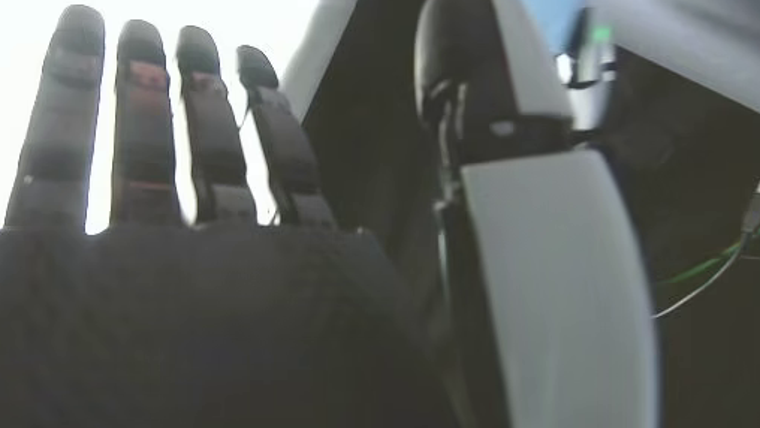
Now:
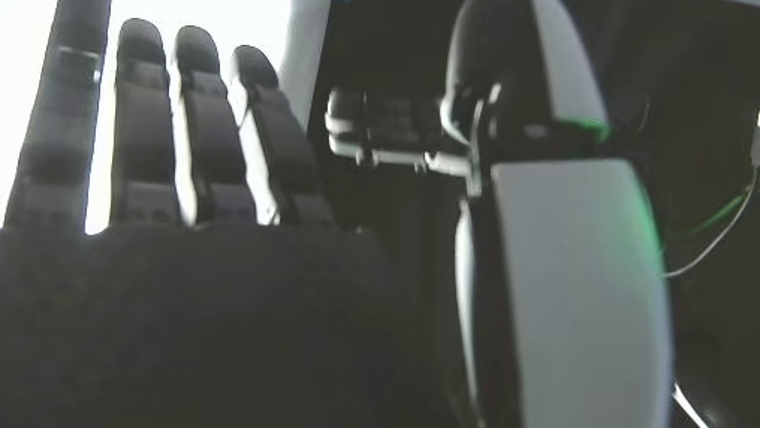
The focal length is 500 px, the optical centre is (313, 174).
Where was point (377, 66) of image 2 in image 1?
[383, 80]
